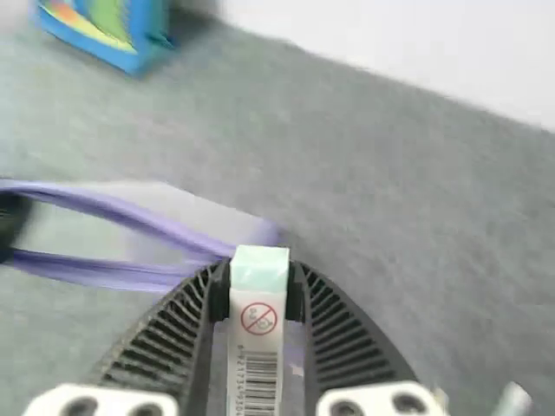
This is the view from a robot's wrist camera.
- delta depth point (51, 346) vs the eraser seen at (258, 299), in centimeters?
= 20.7
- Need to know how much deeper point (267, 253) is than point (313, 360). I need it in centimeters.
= 3.6
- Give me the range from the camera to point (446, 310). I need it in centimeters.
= 32.6
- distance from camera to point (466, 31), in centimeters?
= 39.3
